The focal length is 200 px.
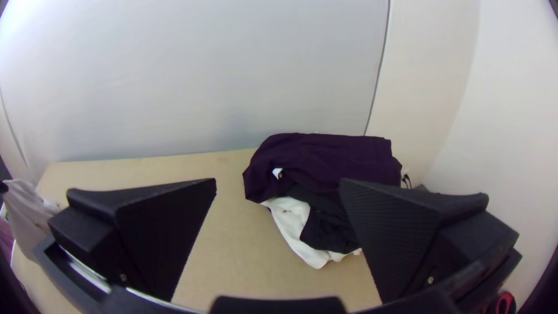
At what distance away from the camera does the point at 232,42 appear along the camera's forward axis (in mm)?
501

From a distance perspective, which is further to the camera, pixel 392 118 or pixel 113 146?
pixel 392 118

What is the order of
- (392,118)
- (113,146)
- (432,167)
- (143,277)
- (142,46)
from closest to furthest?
(143,277) < (142,46) < (113,146) < (392,118) < (432,167)

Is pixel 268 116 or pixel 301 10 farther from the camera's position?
pixel 268 116

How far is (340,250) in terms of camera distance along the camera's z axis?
0.272 metres

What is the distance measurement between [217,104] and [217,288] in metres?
0.494

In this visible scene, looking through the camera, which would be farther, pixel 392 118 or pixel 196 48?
pixel 392 118

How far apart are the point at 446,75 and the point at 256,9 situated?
1041mm

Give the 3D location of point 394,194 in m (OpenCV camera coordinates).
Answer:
(0.041, 0.022, 0.061)

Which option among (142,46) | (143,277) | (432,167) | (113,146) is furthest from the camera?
(432,167)

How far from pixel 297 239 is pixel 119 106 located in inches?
24.86

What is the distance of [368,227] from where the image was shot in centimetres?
7.4

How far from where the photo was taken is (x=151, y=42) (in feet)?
1.400

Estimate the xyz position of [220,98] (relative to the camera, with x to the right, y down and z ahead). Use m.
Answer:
(-0.178, -0.105, 0.578)

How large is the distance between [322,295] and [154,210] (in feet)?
1.191

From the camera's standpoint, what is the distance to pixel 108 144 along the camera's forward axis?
0.524 metres

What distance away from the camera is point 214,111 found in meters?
0.594

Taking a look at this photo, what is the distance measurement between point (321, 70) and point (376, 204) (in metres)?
0.604

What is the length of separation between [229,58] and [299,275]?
0.556 metres

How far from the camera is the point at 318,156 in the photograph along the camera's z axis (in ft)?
1.083

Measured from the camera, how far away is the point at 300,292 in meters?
0.276

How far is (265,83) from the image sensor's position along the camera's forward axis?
59.3 centimetres

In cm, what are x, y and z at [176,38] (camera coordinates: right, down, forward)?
(-27.9, -25.7, 44.7)
